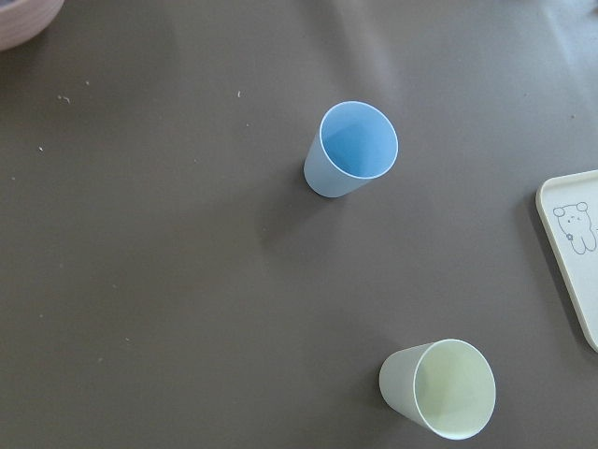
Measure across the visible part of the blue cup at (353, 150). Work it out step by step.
Real span ≈ 9.3 cm
Edge pixels: (335, 196), (372, 107)
Span in pixels = √((372 - 335)² + (196 - 107)²) = 96 px
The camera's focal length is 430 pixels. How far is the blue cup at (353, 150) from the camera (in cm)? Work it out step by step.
Depth = focal length × real span / span in pixels = 430 × 9.3 / 96 = 41.7 cm
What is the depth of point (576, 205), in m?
0.553
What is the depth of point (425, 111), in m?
0.526
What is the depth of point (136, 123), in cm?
42.0
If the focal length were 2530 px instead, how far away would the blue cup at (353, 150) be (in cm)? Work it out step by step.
Depth = focal length × real span / span in pixels = 2530 × 9.3 / 96 = 245.1 cm
